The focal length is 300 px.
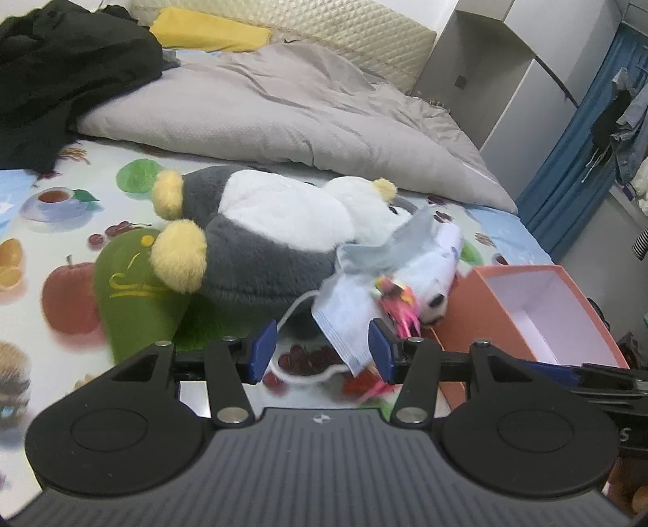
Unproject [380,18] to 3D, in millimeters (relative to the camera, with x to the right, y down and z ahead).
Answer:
(335, -1390, 1357)

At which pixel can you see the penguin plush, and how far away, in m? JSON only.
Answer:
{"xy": [263, 231], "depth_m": 0.234}

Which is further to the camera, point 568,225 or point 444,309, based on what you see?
point 568,225

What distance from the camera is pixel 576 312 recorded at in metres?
0.38

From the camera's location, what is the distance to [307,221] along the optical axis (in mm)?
263

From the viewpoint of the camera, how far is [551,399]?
54 mm

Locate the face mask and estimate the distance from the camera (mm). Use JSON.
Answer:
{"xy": [346, 320], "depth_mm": 245}

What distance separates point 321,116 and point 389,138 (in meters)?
0.14

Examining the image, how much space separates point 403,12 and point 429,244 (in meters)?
1.88

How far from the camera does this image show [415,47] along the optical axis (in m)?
1.51

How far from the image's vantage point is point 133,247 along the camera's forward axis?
0.745 ft

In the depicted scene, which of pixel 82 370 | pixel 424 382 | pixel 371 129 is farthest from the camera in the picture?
pixel 371 129

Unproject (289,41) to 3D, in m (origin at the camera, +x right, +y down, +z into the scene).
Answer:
(-0.183, -1.173, 1.363)

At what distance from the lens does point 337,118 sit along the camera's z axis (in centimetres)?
57.5

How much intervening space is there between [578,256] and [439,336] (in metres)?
2.36

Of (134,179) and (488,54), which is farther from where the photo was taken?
(488,54)

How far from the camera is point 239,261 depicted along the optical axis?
21.3 cm

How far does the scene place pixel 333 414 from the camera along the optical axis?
2.39 inches

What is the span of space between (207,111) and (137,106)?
0.13m
